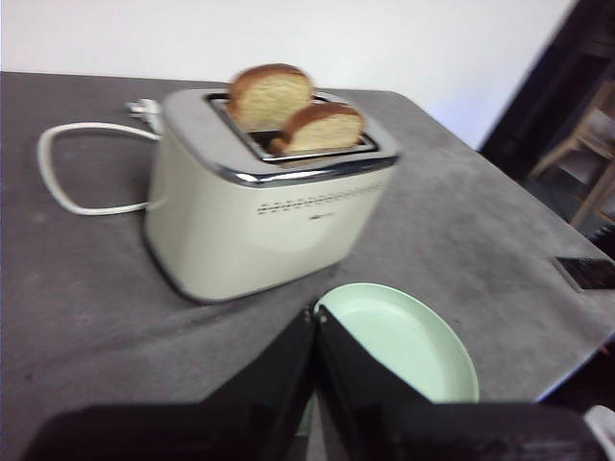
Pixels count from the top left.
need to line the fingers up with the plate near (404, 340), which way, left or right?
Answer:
For the plate near (404, 340), it's right.
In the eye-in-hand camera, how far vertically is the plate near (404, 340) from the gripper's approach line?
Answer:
A correction of 233mm down.
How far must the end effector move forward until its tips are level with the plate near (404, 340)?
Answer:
327mm from the fingertips.
